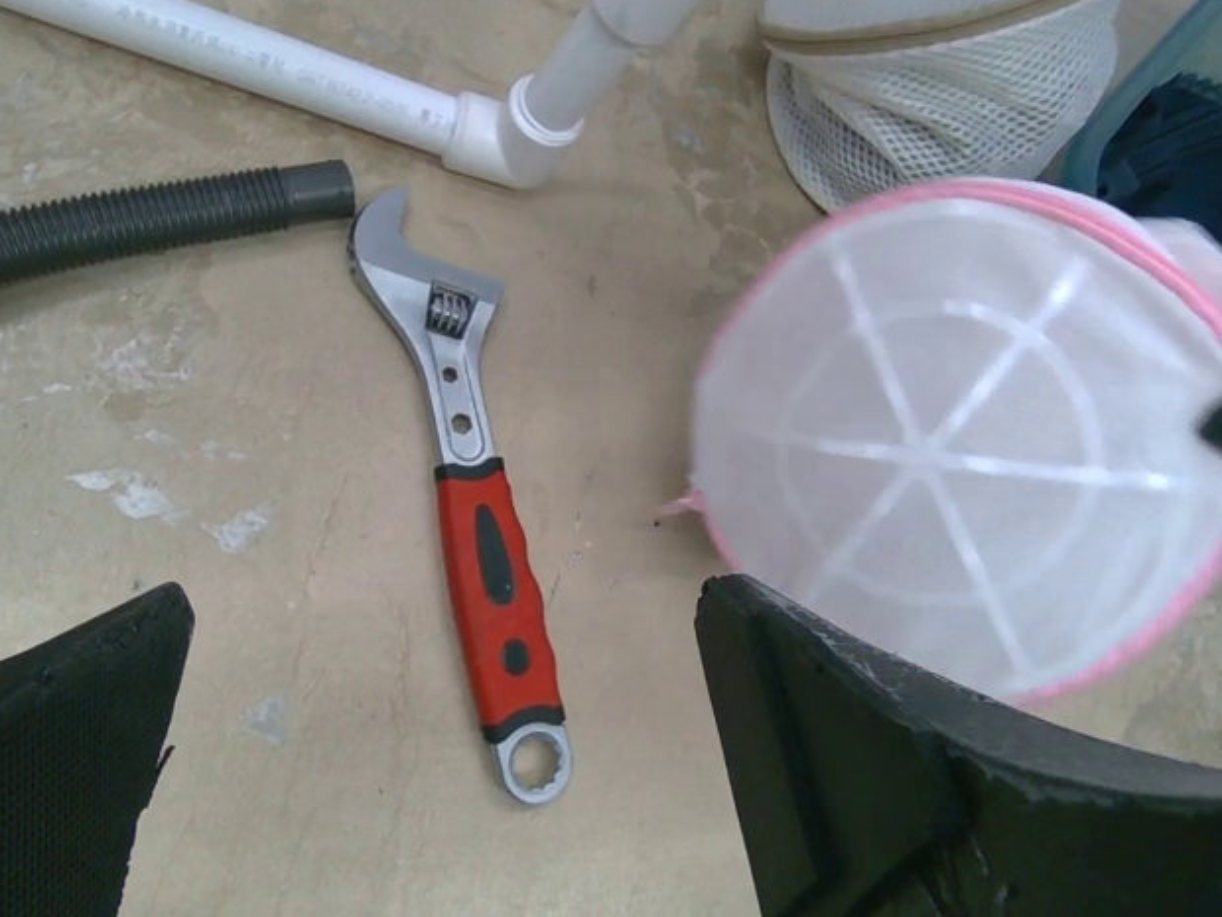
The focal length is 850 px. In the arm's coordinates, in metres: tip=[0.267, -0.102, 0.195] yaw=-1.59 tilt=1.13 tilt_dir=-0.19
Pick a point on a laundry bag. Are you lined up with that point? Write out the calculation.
Laundry bag: at (978, 353)
Spot straight below the gripper: (306, 642)
Error right in the picture ≈ 0.164 m
Error up in the picture ≈ 0.078 m
Picture right, in the arm's axes = (cos(yaw), sin(yaw)) = (cos(-1.59), sin(-1.59)) = (-0.019, -1.000)
Picture up, in the arm's axes = (-sin(yaw), cos(yaw)) = (1.000, -0.019)
Move = error right * picture right + error up * picture up = 0.164 * (-0.019, -1.000) + 0.078 * (1.000, -0.019) = (0.075, -0.165) m
Target = tip + move = (0.267, -0.102) + (0.075, -0.165) = (0.342, -0.267) m
Distance to move = sqrt(0.075^2 + (-0.165)^2) = 0.181 m
Lined up (within 0.02 m)? 0.181 >= 0.02, so no
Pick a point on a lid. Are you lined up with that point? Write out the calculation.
Lid: at (874, 18)
Spot straight below the gripper: (306, 642)
Error right in the picture ≈ 0.213 m
Error up in the picture ≈ 0.267 m
Picture right, in the arm's axes = (cos(yaw), sin(yaw)) = (cos(-1.59), sin(-1.59)) = (-0.019, -1.000)
Picture up, in the arm's axes = (-sin(yaw), cos(yaw)) = (1.000, -0.019)
Move = error right * picture right + error up * picture up = 0.213 * (-0.019, -1.000) + 0.267 * (1.000, -0.019) = (0.263, -0.218) m
Target = tip + move = (0.267, -0.102) + (0.263, -0.218) = (0.530, -0.320) m
Distance to move = sqrt(0.263^2 + (-0.218)^2) = 0.342 m
Lined up (within 0.02 m)? 0.342 >= 0.02, so no
